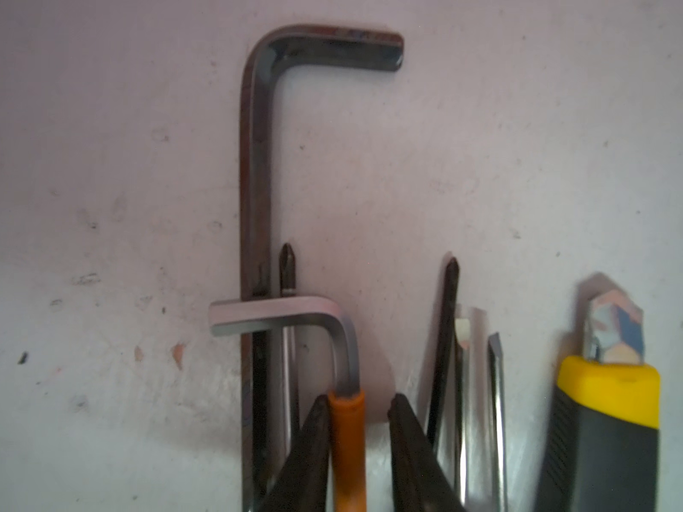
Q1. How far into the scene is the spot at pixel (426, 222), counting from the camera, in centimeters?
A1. 9.2 cm.

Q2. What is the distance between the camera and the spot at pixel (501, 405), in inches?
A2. 3.9 in.

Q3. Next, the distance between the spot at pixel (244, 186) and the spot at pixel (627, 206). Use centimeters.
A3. 12.6 cm.

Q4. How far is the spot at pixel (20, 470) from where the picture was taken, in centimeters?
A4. 10.1 cm.

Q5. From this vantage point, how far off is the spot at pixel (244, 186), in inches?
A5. 3.3 in.

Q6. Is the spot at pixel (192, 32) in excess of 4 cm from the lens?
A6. Yes.

